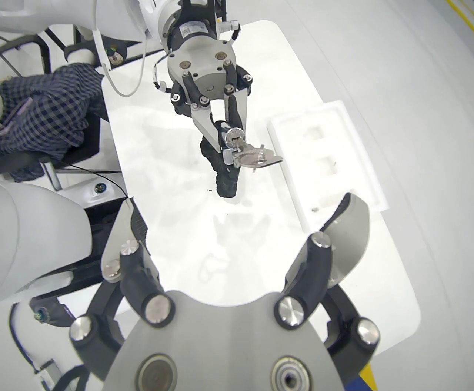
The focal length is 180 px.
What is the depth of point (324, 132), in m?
0.456
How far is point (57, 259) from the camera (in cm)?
32.4
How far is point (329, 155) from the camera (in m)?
0.448
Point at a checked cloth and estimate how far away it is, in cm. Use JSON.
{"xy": [44, 110], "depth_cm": 41.9}
